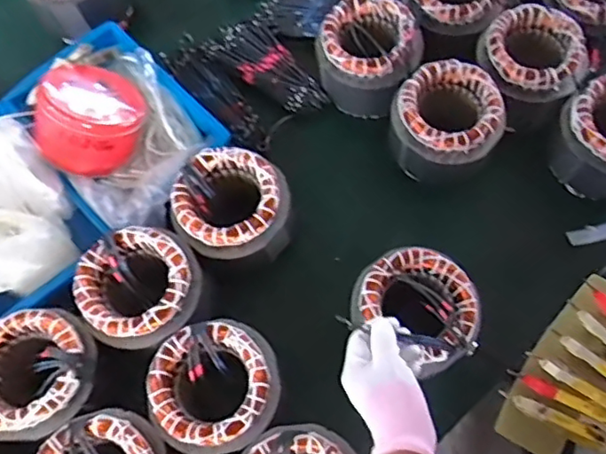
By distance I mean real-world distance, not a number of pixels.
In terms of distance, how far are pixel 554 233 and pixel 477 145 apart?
9.05 inches

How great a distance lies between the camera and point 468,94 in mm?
793

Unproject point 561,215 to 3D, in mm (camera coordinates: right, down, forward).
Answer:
(390, -18, 856)

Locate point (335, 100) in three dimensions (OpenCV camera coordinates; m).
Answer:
(0.051, -0.197, 0.897)

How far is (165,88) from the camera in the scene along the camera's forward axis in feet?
2.79

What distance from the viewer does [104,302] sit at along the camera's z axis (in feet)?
2.34

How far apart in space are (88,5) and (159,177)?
0.35 m

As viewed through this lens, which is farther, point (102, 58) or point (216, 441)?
point (102, 58)

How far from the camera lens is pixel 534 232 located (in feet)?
2.91

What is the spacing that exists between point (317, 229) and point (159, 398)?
1.230 feet

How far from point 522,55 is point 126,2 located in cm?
65.7

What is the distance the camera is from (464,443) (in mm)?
1450

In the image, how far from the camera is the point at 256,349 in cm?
65.7

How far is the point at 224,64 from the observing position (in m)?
0.92

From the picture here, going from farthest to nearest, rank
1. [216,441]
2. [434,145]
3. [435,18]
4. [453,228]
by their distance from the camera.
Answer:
[453,228] → [435,18] → [434,145] → [216,441]

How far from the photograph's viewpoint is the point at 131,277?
71.6cm

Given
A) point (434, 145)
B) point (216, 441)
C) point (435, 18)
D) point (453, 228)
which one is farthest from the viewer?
point (453, 228)

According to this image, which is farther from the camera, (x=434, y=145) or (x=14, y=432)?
(x=434, y=145)

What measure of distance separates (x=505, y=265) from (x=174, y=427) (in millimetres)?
572

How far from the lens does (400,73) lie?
2.562 ft

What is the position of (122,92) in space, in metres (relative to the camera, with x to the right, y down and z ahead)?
(-0.253, -0.190, 0.827)

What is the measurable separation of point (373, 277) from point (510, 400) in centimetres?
20.8

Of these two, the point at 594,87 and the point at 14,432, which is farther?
the point at 594,87
